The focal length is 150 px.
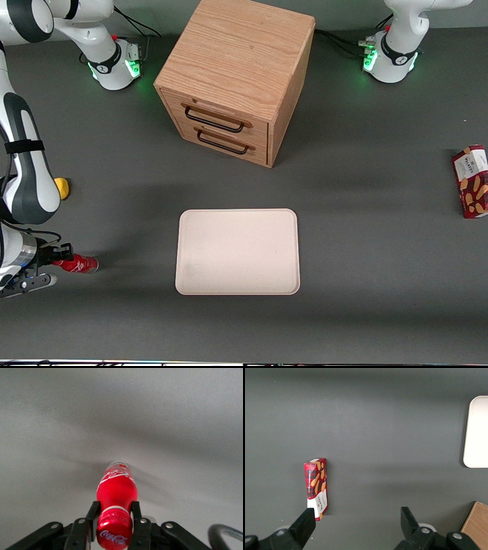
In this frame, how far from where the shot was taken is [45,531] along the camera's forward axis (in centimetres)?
9.6

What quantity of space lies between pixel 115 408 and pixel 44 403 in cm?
12.5

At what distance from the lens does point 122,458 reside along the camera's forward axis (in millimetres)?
275

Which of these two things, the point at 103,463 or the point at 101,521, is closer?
the point at 101,521

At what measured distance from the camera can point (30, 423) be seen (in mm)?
263

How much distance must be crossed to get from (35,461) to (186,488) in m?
0.296

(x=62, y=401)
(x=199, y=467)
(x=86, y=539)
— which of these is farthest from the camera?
(x=199, y=467)

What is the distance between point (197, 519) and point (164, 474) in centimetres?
12.0

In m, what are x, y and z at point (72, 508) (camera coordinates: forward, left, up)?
(0.291, 0.100, -0.099)

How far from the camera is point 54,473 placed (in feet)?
0.915

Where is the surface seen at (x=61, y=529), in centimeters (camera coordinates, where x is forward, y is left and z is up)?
(10.6, 4.5, -5.1)

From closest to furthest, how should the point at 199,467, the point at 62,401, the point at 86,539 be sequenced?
1. the point at 86,539
2. the point at 62,401
3. the point at 199,467

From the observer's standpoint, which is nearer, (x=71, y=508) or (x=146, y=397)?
(x=146, y=397)

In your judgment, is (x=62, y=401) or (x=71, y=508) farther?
(x=71, y=508)

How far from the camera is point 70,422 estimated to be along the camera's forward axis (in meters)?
0.263

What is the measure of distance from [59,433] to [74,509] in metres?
0.151

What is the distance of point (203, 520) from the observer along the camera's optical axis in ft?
0.983

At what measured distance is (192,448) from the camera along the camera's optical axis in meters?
0.274

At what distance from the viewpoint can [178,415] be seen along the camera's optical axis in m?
0.263

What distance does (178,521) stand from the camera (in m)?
0.299

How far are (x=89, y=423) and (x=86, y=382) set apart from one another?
7.1cm

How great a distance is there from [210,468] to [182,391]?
15.3cm

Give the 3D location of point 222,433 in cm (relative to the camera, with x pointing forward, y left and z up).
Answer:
(27.0, -18.4, 4.7)
